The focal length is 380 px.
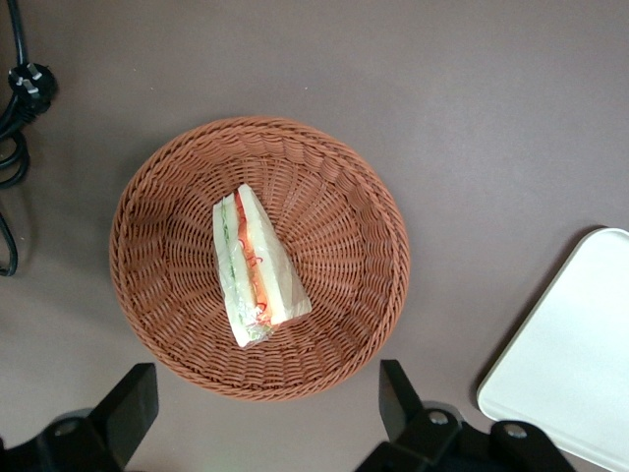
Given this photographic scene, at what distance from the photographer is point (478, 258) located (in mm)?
423

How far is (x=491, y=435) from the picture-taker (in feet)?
0.338

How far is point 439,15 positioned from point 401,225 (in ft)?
0.665

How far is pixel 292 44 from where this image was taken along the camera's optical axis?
1.199 feet

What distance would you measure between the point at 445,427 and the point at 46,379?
532 mm

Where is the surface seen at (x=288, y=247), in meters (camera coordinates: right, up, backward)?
(-0.030, -0.006, -0.397)

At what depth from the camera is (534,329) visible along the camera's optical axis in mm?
442

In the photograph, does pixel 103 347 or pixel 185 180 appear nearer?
pixel 185 180

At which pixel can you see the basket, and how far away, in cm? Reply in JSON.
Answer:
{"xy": [384, 216], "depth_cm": 35.0}

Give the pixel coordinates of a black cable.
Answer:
(15,119)

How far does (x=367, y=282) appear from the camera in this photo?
1.347 feet

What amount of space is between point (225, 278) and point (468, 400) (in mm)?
345

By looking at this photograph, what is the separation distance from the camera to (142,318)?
38.8 cm

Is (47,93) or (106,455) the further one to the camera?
(47,93)

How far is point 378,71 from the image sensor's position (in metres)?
0.371

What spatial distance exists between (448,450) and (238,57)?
37.5cm

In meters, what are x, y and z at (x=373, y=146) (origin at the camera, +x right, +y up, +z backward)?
(0.058, 0.097, -0.390)

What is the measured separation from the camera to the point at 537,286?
1.415ft

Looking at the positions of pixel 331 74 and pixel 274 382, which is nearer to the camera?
pixel 331 74
